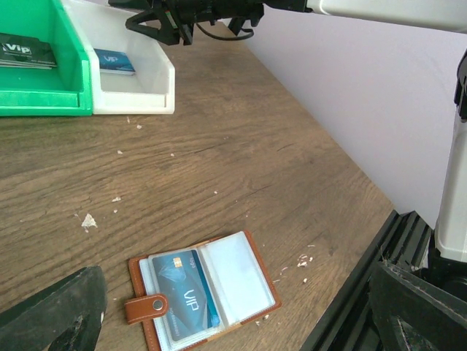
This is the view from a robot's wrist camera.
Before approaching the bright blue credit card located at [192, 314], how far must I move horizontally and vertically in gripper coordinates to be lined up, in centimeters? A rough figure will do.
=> 5 centimeters to the left; 18 centimeters down
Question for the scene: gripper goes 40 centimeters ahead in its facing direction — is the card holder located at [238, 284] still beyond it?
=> no
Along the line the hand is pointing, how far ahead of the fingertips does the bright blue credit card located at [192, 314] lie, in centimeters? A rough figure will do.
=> 13 centimeters
